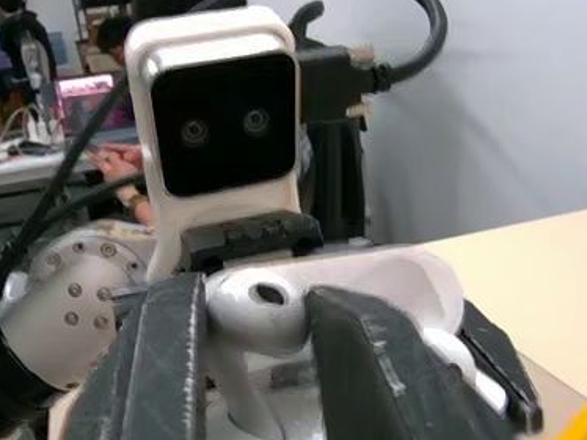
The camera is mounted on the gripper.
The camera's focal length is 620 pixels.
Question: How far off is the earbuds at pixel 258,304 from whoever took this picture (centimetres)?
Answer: 10.0

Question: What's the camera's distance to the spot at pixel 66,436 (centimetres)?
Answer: 6.0

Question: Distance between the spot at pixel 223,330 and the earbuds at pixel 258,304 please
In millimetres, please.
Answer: 7

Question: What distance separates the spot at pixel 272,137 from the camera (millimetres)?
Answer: 177

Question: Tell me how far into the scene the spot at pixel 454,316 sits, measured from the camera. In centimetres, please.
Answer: 12.0

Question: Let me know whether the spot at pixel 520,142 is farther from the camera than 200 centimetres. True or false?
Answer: False

